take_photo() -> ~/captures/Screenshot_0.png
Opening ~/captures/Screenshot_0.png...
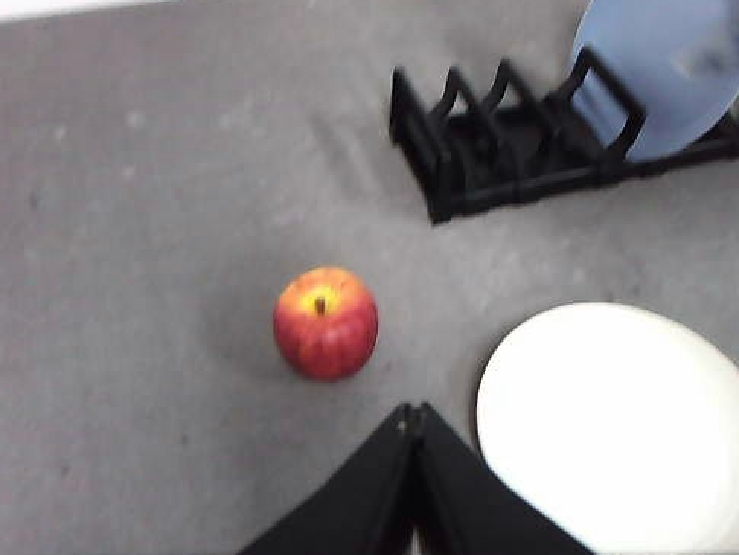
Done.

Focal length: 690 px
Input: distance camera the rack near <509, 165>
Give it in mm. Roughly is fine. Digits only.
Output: 600
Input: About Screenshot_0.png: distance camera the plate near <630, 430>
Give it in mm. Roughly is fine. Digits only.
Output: 470
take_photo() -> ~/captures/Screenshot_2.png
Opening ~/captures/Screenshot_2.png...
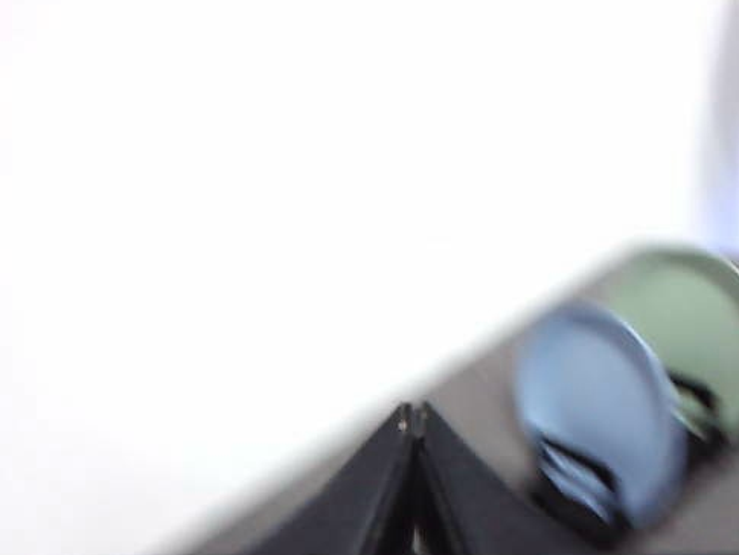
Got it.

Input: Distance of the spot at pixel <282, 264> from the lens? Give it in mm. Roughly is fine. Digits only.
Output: 863
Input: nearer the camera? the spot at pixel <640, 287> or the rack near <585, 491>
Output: rack near <585, 491>
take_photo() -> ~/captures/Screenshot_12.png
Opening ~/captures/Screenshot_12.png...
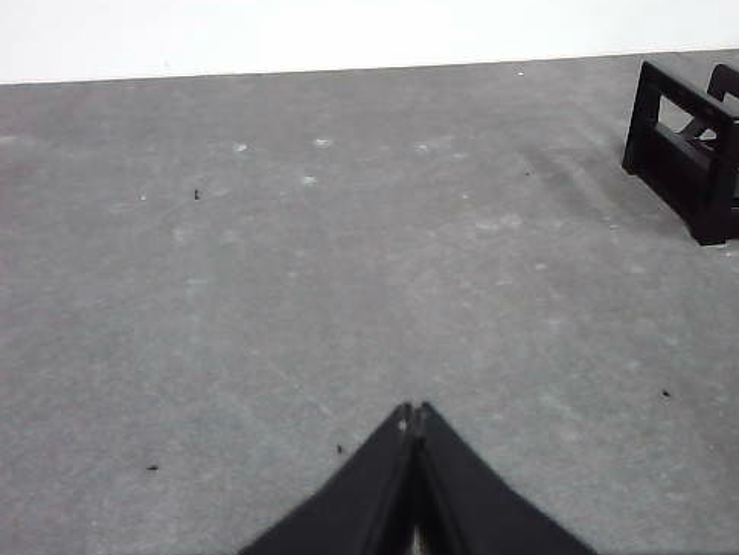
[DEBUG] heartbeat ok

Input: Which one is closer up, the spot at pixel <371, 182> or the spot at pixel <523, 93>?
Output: spot at pixel <371, 182>
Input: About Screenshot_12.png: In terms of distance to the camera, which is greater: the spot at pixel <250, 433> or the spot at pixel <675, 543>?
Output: spot at pixel <250, 433>
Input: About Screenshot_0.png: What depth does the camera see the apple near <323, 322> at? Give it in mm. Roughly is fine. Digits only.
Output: 452
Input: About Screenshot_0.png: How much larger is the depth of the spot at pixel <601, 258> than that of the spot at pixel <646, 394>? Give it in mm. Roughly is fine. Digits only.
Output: 89
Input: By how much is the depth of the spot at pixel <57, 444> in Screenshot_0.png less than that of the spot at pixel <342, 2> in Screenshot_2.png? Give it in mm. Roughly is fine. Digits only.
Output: 376
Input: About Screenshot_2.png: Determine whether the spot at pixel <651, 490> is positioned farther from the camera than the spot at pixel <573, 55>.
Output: No.
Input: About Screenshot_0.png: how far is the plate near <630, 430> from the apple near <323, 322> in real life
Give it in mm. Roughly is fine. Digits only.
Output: 225
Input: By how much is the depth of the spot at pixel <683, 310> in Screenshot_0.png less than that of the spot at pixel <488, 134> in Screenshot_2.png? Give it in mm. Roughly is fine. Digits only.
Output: 450
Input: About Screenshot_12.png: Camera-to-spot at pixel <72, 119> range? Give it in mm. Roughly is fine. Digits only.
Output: 614
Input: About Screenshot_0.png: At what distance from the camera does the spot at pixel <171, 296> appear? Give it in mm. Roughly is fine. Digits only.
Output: 538
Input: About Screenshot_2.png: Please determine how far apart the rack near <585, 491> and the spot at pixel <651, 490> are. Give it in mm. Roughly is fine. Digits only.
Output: 74
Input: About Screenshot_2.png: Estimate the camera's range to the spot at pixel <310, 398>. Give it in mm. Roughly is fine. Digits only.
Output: 918
